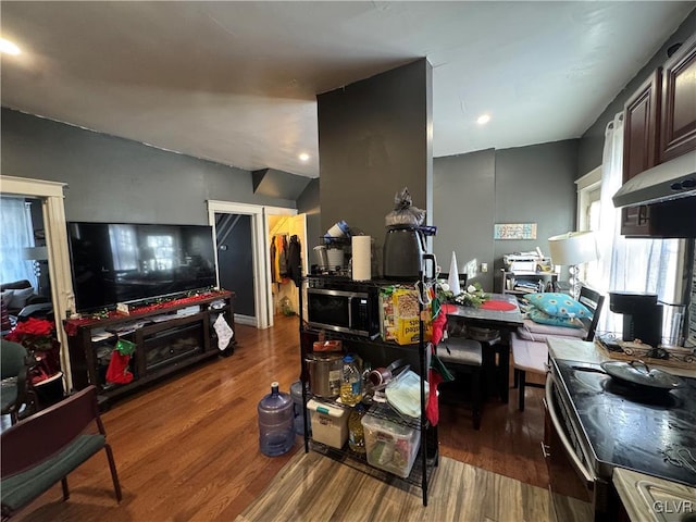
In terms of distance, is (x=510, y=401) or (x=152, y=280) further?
(x=152, y=280)

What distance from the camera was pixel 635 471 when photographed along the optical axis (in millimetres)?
746

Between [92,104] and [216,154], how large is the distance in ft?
4.49

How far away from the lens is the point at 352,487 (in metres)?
1.58

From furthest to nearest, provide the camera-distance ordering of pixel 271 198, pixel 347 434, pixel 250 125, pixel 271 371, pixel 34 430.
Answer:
pixel 271 198 > pixel 271 371 > pixel 250 125 > pixel 347 434 > pixel 34 430

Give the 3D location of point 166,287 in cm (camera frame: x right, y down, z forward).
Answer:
(-200, 29, 304)

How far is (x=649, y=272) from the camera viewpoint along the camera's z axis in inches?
70.4

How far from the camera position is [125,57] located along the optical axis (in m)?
1.55

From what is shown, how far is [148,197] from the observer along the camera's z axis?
303cm

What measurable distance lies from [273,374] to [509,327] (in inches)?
91.5

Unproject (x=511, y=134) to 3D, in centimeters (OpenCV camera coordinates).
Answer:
(183, -142, 310)

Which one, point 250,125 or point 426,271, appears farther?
point 250,125

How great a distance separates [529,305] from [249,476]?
2.74 meters

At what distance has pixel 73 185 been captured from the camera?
2480 millimetres

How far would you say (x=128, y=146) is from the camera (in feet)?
9.34

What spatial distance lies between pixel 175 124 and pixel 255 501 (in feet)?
9.58

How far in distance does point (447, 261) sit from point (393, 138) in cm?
274

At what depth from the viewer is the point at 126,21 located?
1283 millimetres

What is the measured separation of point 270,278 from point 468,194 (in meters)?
3.29

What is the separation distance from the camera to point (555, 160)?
345 cm

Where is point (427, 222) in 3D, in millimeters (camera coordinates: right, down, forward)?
(503, -243, 1739)

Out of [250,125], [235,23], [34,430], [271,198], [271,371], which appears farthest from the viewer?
[271,198]
